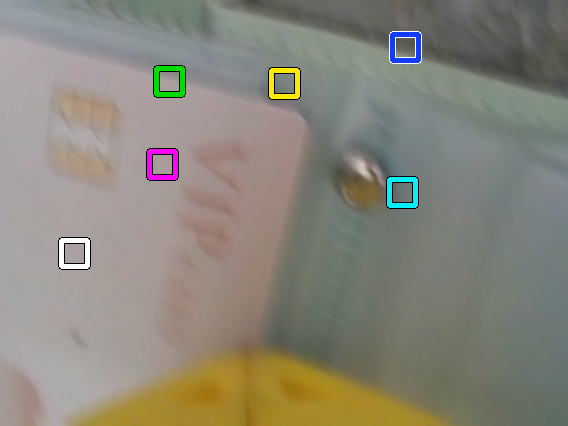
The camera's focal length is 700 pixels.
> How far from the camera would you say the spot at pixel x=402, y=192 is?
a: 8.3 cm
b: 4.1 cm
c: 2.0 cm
a: 8.3 cm
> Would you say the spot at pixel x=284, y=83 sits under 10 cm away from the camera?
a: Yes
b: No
a: Yes
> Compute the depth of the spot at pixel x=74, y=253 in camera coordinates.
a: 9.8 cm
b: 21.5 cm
a: 9.8 cm
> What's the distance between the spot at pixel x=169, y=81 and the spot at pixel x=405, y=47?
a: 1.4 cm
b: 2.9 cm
b: 2.9 cm
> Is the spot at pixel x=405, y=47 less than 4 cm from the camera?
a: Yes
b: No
b: No
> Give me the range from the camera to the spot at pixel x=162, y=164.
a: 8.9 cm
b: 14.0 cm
a: 8.9 cm
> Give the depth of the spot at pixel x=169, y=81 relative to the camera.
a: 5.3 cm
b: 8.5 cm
b: 8.5 cm
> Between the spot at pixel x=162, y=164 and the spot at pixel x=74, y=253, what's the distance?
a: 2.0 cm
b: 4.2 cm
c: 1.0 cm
a: 2.0 cm
